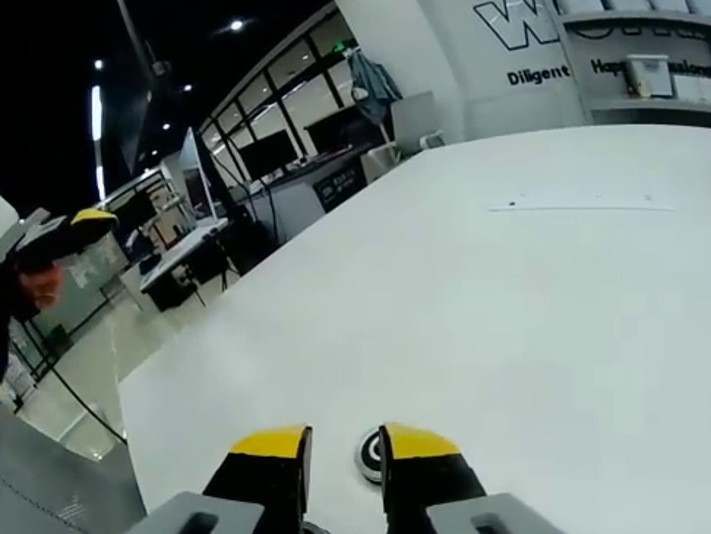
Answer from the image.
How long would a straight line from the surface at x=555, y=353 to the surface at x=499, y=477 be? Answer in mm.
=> Approximately 102 millimeters.
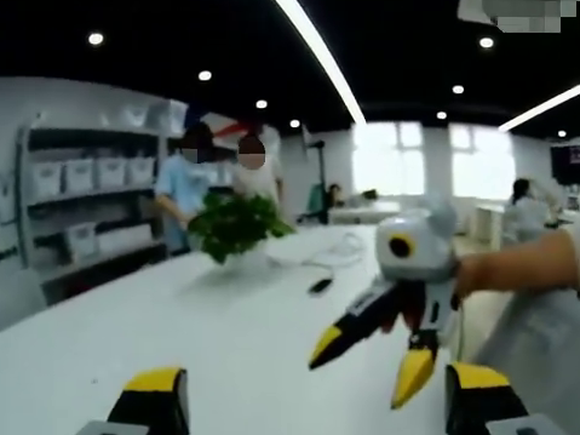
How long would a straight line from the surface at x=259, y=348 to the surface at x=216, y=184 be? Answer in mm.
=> Approximately 3135 millimeters.
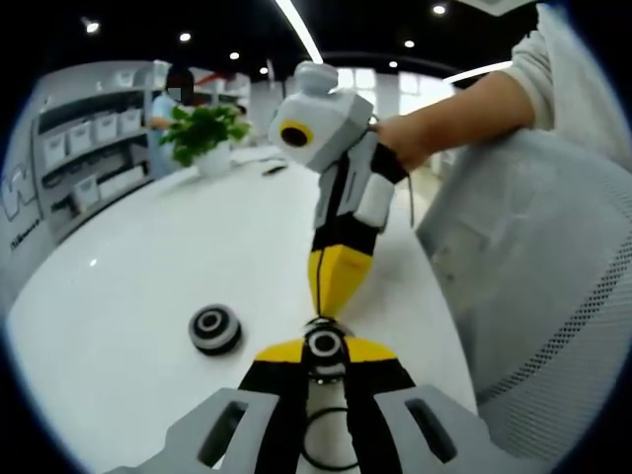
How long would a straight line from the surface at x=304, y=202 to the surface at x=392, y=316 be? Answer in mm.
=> Approximately 274 millimeters.
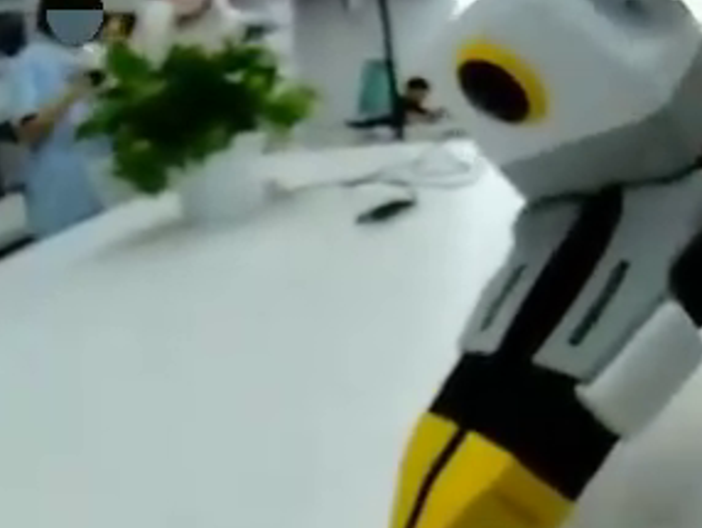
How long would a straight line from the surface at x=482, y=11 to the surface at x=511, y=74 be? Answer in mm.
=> Approximately 19 millimeters.
